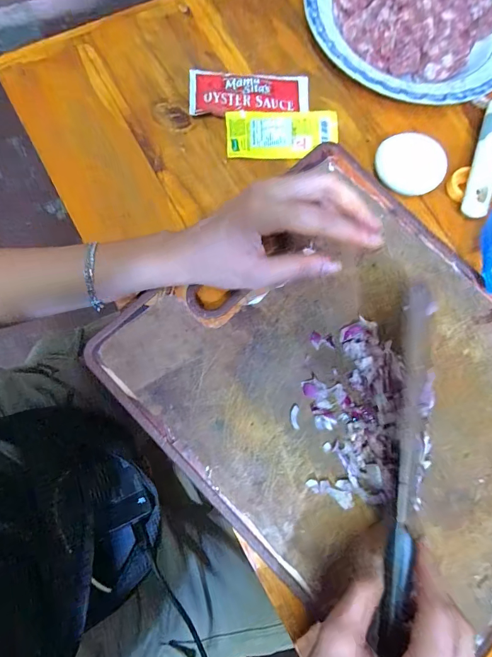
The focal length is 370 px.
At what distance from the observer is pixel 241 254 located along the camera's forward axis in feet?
0.84

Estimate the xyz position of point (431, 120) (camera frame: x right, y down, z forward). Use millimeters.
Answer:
(178, -198, 388)

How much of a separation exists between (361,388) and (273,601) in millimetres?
182

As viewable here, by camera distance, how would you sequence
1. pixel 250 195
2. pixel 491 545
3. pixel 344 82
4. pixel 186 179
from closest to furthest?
pixel 250 195 → pixel 491 545 → pixel 186 179 → pixel 344 82

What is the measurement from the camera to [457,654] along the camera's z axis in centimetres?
17.8

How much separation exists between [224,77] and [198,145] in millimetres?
74

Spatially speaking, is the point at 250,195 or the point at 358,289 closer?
the point at 250,195

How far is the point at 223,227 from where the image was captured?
0.842 feet

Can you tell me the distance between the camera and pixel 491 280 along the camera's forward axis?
1.047 ft

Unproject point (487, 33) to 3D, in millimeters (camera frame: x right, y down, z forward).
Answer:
(234, -284, 402)

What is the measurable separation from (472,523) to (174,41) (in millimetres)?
513

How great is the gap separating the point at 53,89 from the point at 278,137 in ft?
0.74

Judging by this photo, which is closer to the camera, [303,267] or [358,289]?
[303,267]

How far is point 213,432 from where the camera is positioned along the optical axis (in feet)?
0.93

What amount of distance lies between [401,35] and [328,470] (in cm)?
38.5

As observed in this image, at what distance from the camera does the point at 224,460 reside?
278 mm

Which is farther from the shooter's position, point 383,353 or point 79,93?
point 79,93

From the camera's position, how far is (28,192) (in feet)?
4.21

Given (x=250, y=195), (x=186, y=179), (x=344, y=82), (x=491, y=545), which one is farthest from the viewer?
(x=344, y=82)

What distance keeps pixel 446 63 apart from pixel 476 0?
0.07 m

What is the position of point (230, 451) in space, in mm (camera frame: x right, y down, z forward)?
(-12, 97, 280)

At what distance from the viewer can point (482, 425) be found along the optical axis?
305 mm

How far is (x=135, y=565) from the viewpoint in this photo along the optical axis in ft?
1.18
